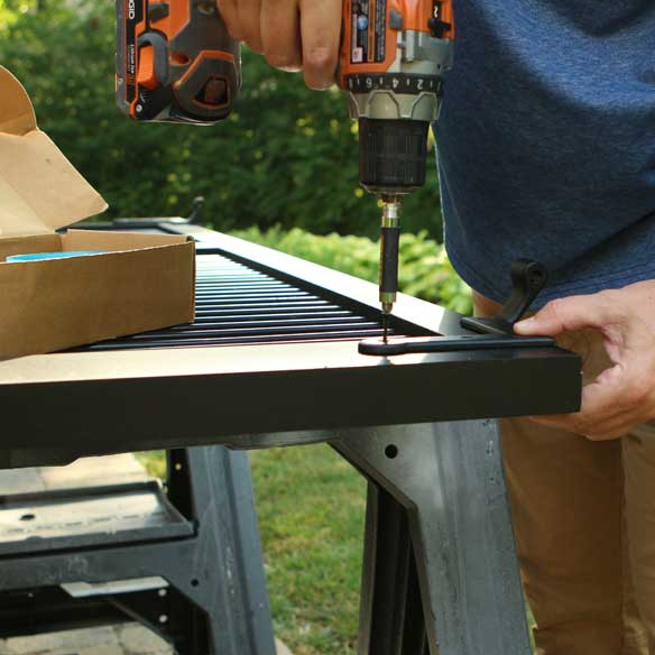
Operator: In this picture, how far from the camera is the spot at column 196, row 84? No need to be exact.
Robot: 1.4 m
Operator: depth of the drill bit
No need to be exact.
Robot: 1.4 m
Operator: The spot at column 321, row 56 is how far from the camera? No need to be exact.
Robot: 1.4 m
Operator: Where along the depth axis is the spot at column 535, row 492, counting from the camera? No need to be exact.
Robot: 1.8 m
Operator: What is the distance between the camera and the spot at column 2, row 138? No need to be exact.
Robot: 1.5 m
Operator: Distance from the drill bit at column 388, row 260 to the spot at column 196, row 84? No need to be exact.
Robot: 0.2 m
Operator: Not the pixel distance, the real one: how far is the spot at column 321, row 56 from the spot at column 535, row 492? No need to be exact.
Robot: 0.6 m
